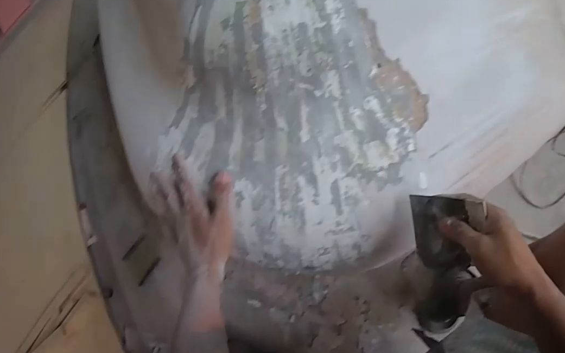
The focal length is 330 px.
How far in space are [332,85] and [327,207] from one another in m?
0.153

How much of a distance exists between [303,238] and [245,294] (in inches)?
16.79

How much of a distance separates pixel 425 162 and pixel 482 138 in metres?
0.108

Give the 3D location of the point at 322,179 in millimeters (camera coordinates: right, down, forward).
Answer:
(51, 3, 420)

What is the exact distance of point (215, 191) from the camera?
0.432m

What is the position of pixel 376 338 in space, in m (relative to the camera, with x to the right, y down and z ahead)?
(0.207, 0.385, 0.700)

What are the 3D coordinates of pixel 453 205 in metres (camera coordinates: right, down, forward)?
(0.194, 0.032, 0.346)

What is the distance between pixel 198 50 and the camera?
1.301ft

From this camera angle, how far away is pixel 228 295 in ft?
2.594

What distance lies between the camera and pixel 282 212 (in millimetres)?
431

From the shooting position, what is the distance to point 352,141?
41.7 centimetres

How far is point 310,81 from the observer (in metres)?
0.394

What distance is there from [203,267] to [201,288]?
0.091ft

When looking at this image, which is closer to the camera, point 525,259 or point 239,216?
point 525,259

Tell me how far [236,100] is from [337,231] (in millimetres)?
216

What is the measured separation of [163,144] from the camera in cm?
49.7

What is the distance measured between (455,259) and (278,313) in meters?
0.522

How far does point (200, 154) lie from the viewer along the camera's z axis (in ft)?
1.557

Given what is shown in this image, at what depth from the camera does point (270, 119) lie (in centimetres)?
42.6
